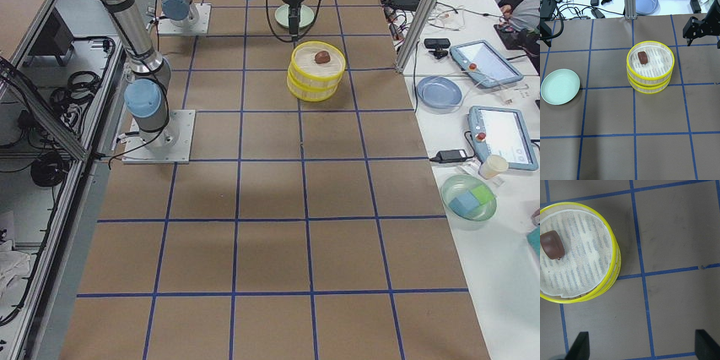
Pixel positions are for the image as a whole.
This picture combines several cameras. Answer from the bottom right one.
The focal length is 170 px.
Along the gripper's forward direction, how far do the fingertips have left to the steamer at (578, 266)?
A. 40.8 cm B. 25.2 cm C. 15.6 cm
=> B
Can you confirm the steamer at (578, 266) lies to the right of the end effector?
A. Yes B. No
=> B
